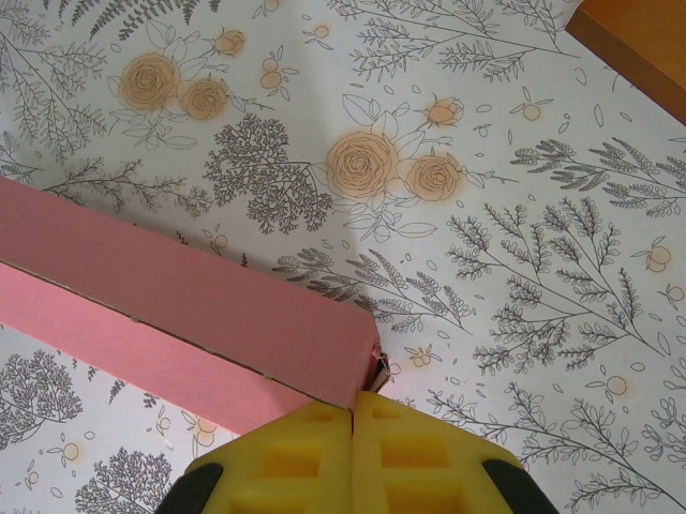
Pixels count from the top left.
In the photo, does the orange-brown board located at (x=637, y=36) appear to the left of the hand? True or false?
false
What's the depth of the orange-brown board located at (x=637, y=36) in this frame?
approx. 211 millimetres
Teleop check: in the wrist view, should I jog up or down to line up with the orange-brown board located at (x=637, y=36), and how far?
up 84 millimetres
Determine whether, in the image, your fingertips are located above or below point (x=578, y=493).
above
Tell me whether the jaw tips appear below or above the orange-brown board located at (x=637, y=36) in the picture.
below
